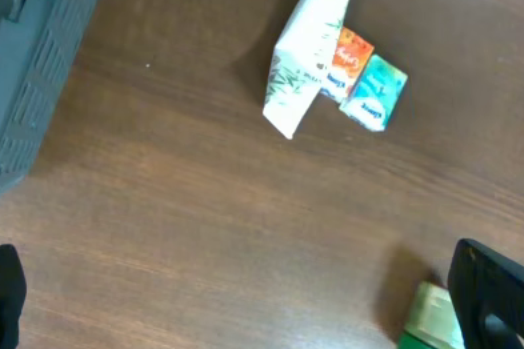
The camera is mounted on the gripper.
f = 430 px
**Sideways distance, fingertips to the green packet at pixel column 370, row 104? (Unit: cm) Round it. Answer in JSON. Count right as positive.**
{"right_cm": 15}

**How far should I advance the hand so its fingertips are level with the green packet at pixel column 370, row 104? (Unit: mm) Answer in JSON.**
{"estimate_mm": 373}

